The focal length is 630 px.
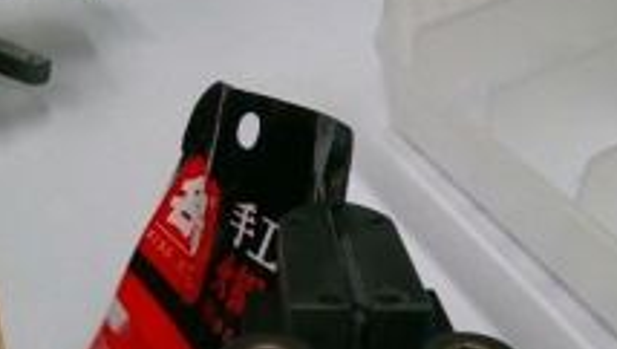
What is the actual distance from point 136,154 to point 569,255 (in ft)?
0.740

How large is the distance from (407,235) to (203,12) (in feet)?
0.853

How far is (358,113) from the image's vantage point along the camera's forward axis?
1.141ft

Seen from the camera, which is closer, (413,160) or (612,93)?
(612,93)

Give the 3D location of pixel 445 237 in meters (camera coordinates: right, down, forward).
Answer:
(0.059, 0.028, 0.276)

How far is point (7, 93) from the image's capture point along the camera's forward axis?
408 mm

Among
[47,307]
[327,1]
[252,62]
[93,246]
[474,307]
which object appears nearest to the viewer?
[474,307]

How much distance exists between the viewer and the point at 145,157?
1.123 ft

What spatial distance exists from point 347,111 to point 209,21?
6.03 inches

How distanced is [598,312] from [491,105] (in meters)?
0.087

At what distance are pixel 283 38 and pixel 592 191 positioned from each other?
9.78 inches

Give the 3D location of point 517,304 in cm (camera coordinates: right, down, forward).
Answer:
(8.1, 5.1, 24.6)

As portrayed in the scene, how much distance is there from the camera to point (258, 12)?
44.9 centimetres

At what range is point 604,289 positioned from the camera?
21.7 cm

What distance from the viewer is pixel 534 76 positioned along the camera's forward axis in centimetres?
24.9

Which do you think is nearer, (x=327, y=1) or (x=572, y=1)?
(x=572, y=1)

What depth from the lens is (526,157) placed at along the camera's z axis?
275 millimetres

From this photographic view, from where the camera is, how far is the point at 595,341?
0.231m

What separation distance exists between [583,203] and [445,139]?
0.070 meters

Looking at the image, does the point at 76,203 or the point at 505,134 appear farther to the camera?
the point at 76,203

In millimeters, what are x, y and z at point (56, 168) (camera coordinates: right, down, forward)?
(-140, -3, 342)

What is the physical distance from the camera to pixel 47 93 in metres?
0.402

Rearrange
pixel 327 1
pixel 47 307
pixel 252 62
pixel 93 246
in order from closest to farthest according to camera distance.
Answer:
pixel 47 307, pixel 93 246, pixel 252 62, pixel 327 1
